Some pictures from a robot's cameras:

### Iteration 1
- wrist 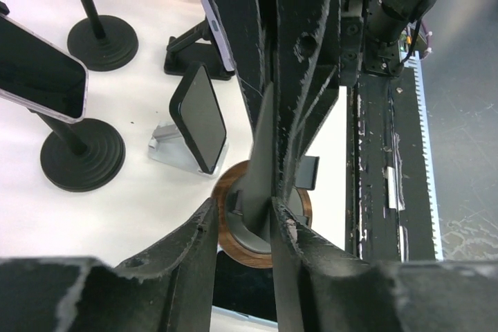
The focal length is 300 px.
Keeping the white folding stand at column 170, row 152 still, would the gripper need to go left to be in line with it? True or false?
True

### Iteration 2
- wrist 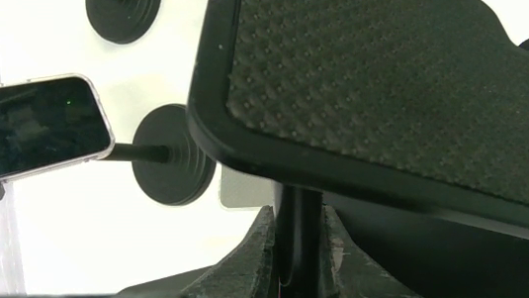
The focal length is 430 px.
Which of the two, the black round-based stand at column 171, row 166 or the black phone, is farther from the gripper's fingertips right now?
black round-based stand

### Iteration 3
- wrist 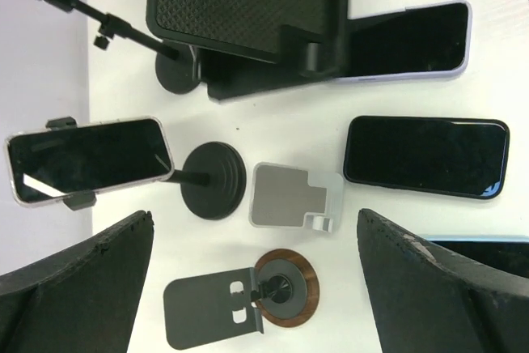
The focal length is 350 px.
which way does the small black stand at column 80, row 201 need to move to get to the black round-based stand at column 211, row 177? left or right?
right
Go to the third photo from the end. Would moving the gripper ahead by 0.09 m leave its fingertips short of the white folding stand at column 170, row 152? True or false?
True
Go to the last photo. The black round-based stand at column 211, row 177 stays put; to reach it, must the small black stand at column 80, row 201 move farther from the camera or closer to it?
farther
